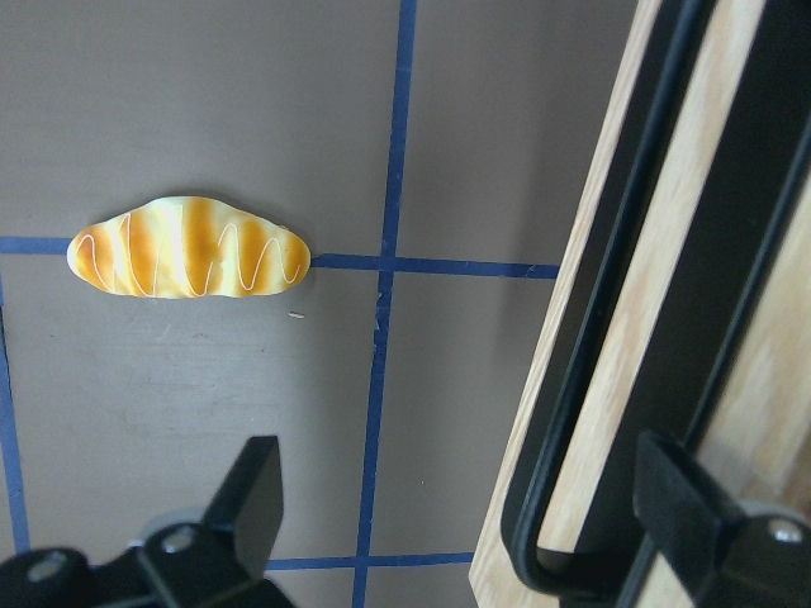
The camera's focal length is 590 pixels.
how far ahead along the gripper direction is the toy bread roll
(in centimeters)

16.7

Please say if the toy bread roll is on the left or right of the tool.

left

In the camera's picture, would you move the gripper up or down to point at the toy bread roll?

up

